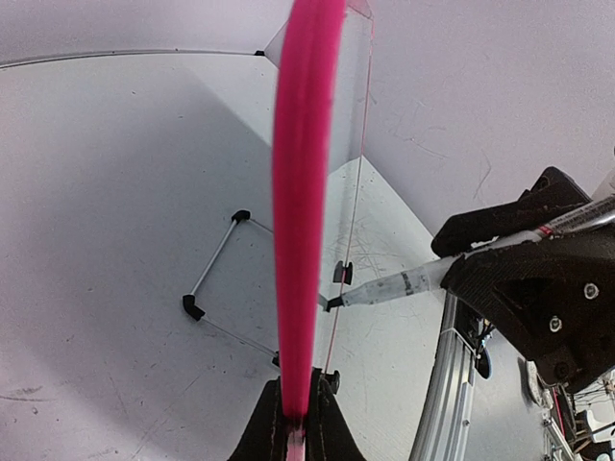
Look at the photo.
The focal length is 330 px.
Q: On screen, must the pink bar at column 306, row 84 move down or up to reach the marker at column 396, row 282?
(a) down
(b) up
A: (a) down
Q: which direction in depth does the marker at column 396, row 282 travel to get to the pink bar at column 306, row 84: farther from the camera or closer to it?
(a) farther
(b) closer
A: (b) closer
Q: Please indicate whether the robot's gripper is to the left or right of the marker at column 396, row 282 in the image.
(a) right
(b) left
A: (b) left
